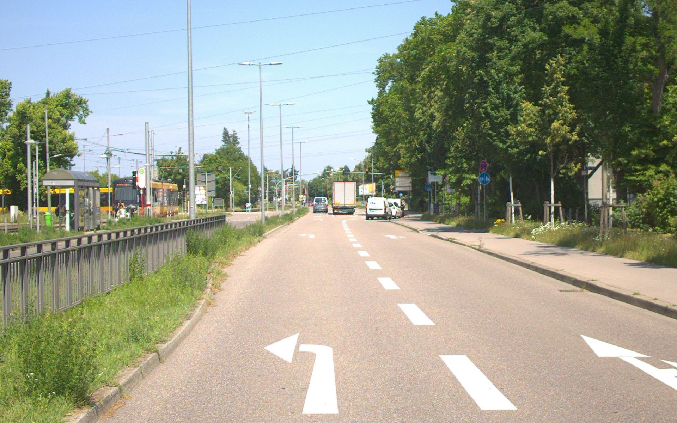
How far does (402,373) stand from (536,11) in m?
43.1

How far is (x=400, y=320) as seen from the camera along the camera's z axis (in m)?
15.5

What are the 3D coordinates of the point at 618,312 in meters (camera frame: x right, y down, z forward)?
(3.93, 1.46, 16.85)

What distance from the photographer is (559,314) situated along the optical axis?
16493 mm

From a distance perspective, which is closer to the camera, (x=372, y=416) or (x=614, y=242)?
(x=372, y=416)

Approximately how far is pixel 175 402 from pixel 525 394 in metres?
2.73

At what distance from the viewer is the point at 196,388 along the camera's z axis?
9874mm

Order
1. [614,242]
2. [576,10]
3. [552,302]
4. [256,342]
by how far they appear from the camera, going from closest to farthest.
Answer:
1. [256,342]
2. [552,302]
3. [614,242]
4. [576,10]

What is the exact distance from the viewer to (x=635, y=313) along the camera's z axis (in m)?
16.8

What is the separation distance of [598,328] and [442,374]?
4.66 m

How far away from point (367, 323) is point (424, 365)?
3.89 metres

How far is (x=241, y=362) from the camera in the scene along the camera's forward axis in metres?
11.4

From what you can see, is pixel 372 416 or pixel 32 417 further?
pixel 372 416

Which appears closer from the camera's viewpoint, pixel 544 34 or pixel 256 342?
pixel 256 342

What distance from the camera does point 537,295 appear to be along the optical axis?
19993 mm

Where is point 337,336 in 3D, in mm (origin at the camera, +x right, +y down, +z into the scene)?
(15, 1442, 13522)

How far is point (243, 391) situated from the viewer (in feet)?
31.7

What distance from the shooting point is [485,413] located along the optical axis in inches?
342

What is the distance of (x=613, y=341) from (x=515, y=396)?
419cm

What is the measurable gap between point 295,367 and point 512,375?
1979mm

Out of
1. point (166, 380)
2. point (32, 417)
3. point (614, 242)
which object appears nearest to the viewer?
point (32, 417)

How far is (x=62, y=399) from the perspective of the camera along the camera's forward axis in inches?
314

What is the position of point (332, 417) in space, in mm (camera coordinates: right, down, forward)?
(-29, 1483, 8558)
